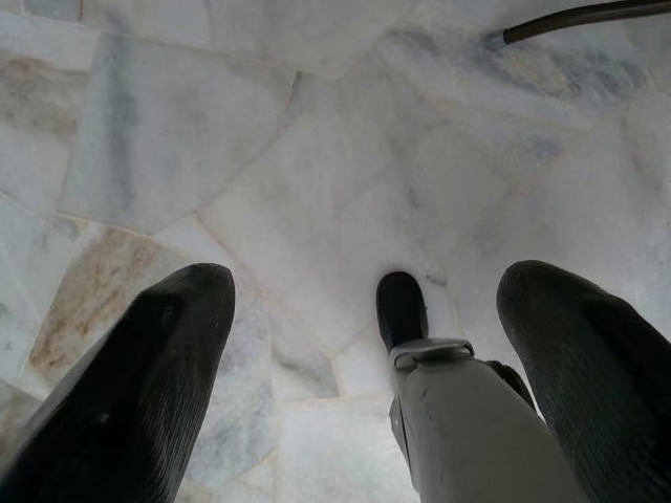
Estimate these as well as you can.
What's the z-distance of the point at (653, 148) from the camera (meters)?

approx. 0.638 m

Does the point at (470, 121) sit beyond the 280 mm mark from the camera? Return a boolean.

true

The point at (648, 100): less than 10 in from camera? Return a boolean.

false

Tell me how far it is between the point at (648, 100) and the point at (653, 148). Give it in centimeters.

approx. 7.3 cm

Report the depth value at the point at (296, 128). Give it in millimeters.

approx. 676 mm

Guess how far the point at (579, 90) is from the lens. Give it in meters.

approx. 0.646 m

